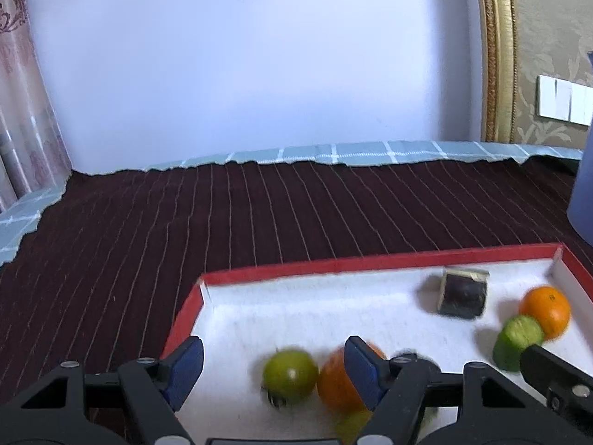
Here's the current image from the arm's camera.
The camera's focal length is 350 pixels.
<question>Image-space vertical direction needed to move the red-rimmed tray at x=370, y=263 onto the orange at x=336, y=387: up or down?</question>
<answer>down</answer>
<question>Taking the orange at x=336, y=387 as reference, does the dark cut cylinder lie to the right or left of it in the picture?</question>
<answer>right</answer>
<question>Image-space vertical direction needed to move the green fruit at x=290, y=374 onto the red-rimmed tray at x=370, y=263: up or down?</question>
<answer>up</answer>
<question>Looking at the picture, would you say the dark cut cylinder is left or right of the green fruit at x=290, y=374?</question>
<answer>right</answer>
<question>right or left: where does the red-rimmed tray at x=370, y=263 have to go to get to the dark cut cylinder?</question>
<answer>right</answer>
